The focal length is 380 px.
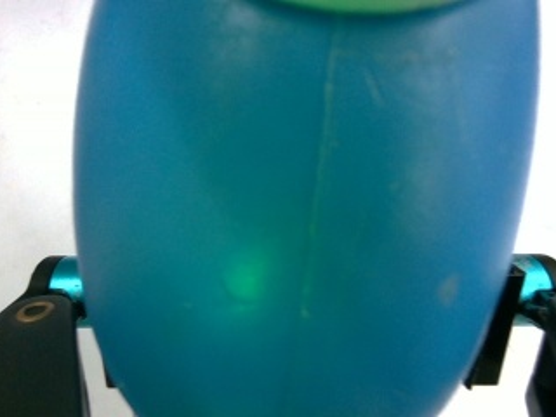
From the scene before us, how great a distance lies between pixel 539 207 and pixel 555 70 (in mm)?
112

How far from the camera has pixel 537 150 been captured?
246mm

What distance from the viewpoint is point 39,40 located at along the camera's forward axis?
24.0 centimetres

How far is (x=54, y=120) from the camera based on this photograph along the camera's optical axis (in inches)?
8.56

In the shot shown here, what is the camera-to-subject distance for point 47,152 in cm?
20.9

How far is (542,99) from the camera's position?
0.862ft

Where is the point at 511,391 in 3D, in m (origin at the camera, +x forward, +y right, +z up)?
(0.187, 0.110, -0.087)

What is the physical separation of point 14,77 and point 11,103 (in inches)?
0.82

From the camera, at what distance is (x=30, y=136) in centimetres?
21.1

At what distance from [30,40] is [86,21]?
39 mm

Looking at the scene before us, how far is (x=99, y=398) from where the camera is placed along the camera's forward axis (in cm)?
16.3

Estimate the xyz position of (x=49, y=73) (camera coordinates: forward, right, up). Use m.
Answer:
(0.230, -0.147, 0.087)

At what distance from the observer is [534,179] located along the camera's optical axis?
9.31 inches

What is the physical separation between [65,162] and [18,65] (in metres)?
0.085

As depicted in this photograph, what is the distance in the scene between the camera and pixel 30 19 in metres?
0.247

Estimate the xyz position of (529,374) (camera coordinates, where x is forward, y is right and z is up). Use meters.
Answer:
(0.190, 0.120, -0.080)
